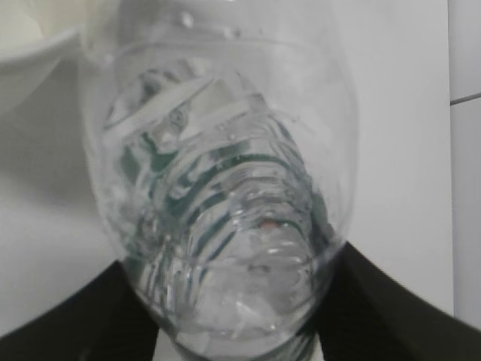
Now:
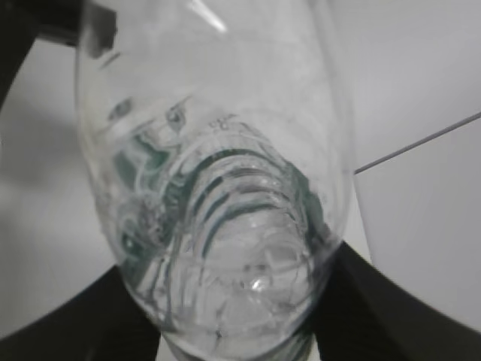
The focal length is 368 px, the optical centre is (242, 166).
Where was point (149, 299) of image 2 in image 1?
on the gripper
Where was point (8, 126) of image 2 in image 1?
out of view
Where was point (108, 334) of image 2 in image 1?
on the gripper
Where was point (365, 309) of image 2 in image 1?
on the gripper
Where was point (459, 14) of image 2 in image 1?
out of view
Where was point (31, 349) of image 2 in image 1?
on the gripper
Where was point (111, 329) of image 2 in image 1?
on the gripper
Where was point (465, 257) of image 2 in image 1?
out of view
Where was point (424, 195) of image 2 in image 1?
out of view
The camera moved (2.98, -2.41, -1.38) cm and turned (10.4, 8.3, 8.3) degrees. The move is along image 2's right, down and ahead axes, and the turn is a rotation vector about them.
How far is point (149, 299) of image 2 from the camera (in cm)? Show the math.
In image 1: it moves with the camera, so can't triangulate
Depth by eye ~ 9.3 cm
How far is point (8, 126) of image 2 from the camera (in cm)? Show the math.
In image 1: out of view, so can't triangulate
Depth by eye ~ 22.0 cm
